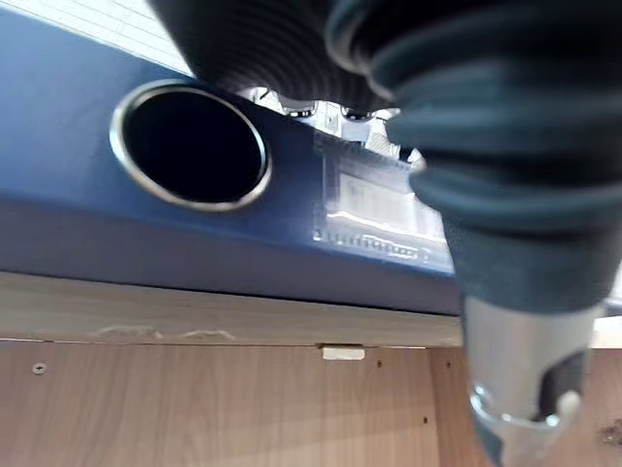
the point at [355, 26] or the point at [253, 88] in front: the point at [355, 26]
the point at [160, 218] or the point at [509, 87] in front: the point at [509, 87]
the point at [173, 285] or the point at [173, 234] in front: the point at [173, 234]
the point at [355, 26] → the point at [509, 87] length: 1.2 inches
